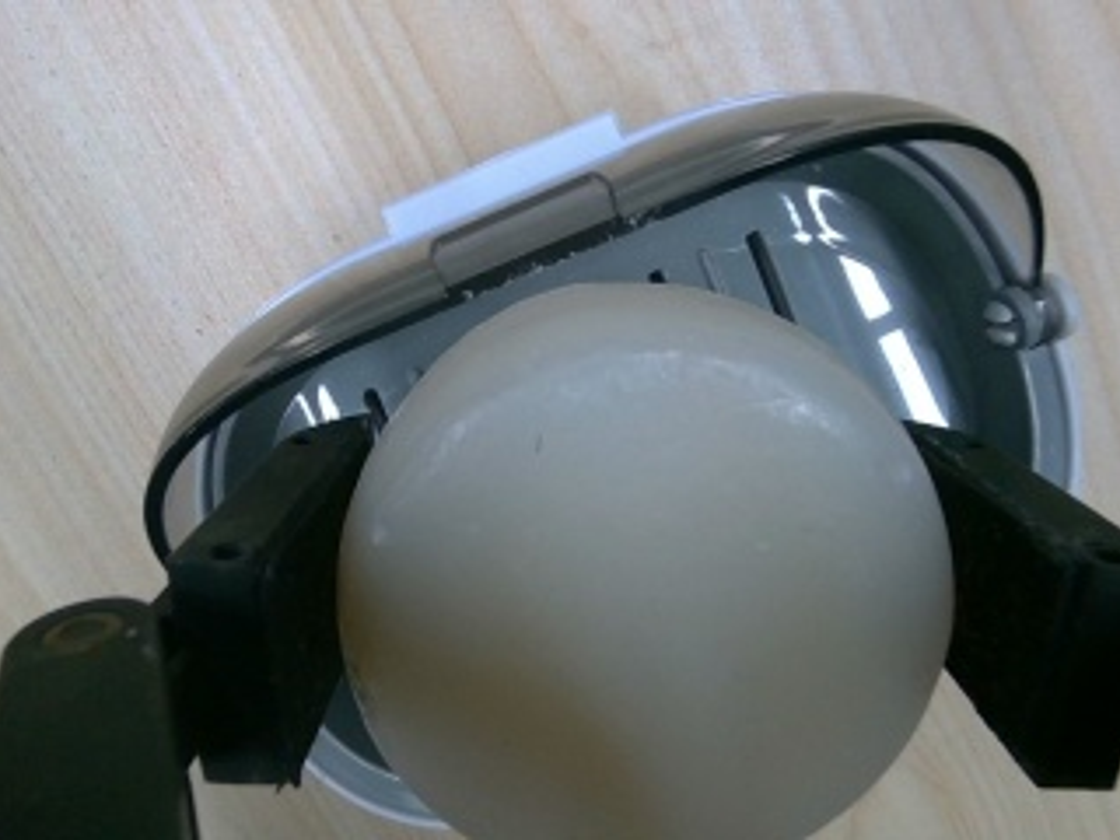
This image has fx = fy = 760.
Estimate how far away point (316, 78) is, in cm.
14.1
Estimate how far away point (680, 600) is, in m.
0.073
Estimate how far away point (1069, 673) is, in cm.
6.9
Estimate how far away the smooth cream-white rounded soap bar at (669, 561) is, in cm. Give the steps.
Physical size ≈ 6.1 cm
Edges: (341, 561), (946, 561)
Size in pixels = 946 - 341 = 605 px
Distance from the camera = focal length * physical size / size in pixels = 760 * 6.1 / 605 = 7.7 cm
